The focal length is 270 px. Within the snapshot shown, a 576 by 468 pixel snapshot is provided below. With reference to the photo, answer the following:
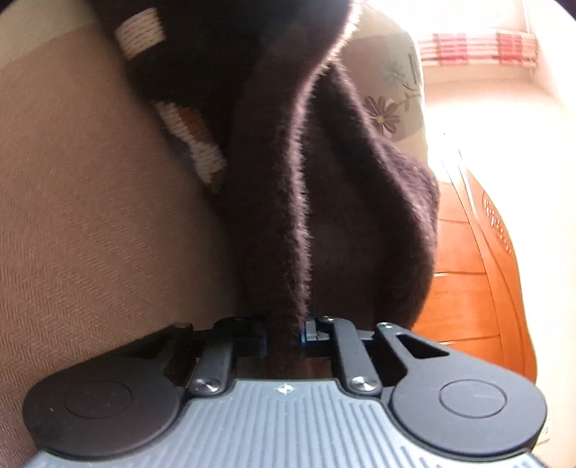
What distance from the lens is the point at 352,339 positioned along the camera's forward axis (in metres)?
0.09

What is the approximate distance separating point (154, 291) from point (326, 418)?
0.280 feet

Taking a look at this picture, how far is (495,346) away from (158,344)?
110.1cm

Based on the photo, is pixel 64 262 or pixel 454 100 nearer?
pixel 64 262

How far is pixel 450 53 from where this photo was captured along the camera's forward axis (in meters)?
1.61

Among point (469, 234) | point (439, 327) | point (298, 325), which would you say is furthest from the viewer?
point (469, 234)

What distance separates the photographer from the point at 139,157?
10.0cm

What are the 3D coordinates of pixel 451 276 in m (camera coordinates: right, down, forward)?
(0.675, 0.134, 0.933)

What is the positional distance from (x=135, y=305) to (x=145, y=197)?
45 millimetres

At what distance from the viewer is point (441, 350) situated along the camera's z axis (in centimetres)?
7.4

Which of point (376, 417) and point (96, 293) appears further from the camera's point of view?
point (96, 293)

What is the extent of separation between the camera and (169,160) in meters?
0.12

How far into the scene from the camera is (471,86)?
180.2 centimetres

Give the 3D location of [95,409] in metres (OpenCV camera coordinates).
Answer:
(-0.043, 0.038, 0.041)

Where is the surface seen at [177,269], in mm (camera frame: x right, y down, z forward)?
(-50, 12, 117)

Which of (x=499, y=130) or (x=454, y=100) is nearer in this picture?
(x=499, y=130)

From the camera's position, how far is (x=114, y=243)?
0.284 ft

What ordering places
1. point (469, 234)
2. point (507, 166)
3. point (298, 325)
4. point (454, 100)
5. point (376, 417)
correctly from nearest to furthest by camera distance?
1. point (376, 417)
2. point (298, 325)
3. point (469, 234)
4. point (507, 166)
5. point (454, 100)

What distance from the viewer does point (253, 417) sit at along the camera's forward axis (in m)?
0.05

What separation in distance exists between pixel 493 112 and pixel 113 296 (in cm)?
266.1

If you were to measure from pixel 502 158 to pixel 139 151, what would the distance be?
2067 mm

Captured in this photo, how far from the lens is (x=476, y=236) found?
1.01m

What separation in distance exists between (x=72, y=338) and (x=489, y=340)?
1121 millimetres
